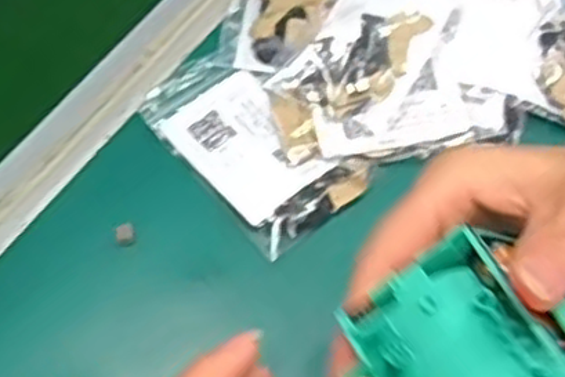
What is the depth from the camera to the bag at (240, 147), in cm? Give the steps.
Edges: (186, 63), (326, 219)
True size parallel to the image plane ≈ 11.1 cm
Apparent size = √((326 - 186)² + (219 - 63)²) = 210 px
Focal length ≈ 850 px
Distance from the camera = focal length × true size / apparent size = 850 × 11.1 / 210 = 44.9 cm
